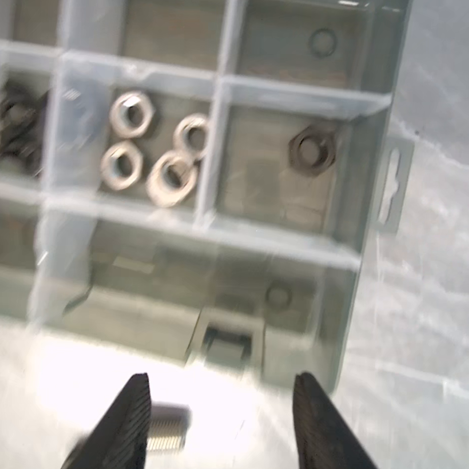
[request] Tell me the distance from the viewpoint to the silver nut seen at (130, 111). Measure in centimeters. Digits only.
[reply] 20.4
[request] Measured side to side, is the black nut seen at (313, 145) larger than 4 cm? (yes/no)
[reply] no
